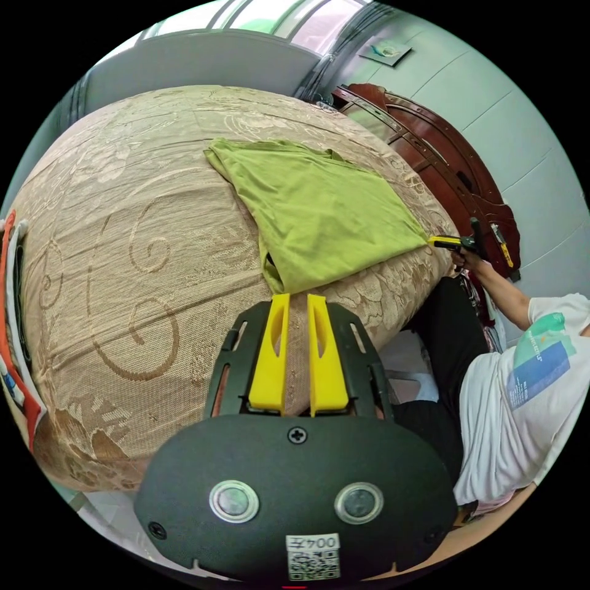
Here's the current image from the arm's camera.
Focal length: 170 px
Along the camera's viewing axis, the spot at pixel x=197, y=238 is 226 millimetres out.
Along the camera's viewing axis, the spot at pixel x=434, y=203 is 954 millimetres out.
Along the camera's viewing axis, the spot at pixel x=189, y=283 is 201 millimetres out.
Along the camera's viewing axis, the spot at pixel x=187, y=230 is 224 millimetres out.
